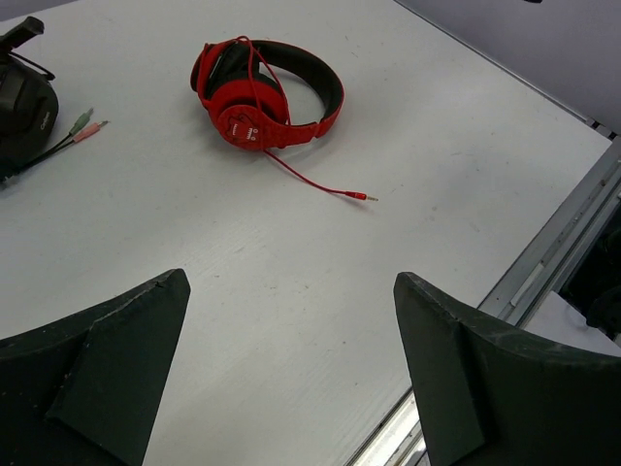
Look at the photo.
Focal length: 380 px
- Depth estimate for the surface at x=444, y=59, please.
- 62.1 cm
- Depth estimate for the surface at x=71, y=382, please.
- 7.7 cm
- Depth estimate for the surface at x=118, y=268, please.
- 37.0 cm
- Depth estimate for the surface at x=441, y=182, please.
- 48.4 cm
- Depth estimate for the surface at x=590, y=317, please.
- 40.4 cm
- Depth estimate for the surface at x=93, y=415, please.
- 8.6 cm
